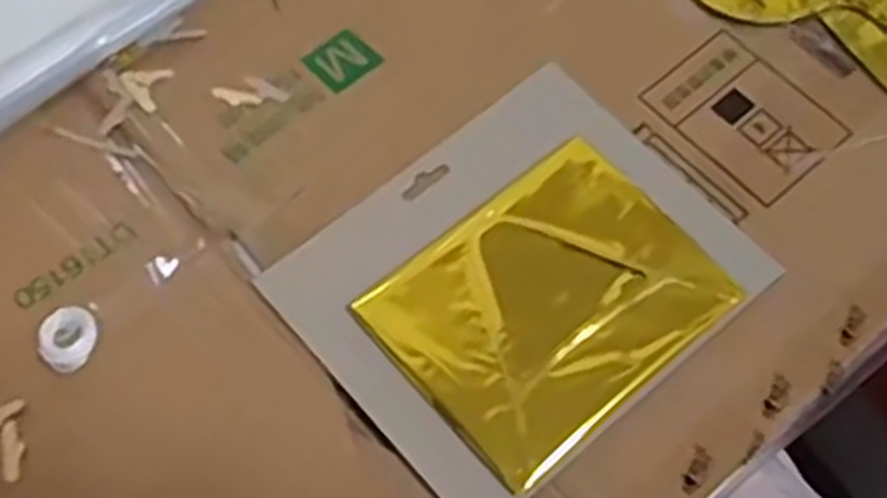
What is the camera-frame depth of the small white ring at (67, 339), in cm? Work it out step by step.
Edges: (69, 305), (68, 374)
True span across the line of sight ~ 3.1 cm
Span in the image = sqrt((69 - 68)**2 + (374 - 305)**2) = 69 px
Focal length ~ 1040 px
Depth = focal length * true span / span in the image = 1040 * 3.1 / 69 = 46.7 cm
